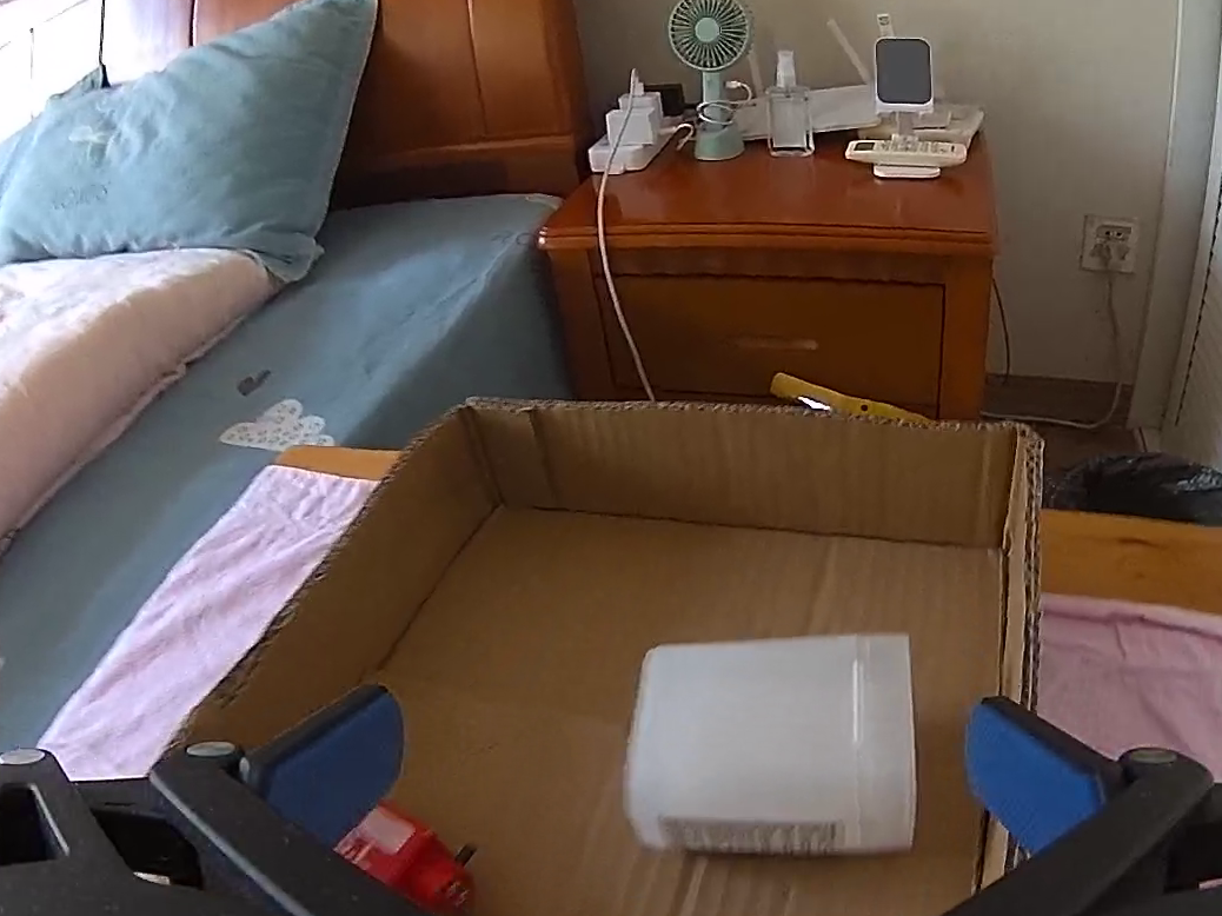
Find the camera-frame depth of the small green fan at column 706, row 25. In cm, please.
92.6 cm.
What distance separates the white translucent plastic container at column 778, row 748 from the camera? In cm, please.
24.0 cm.
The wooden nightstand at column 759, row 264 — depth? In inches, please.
34.0 in.
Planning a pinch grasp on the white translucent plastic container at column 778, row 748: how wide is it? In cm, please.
8.2 cm.
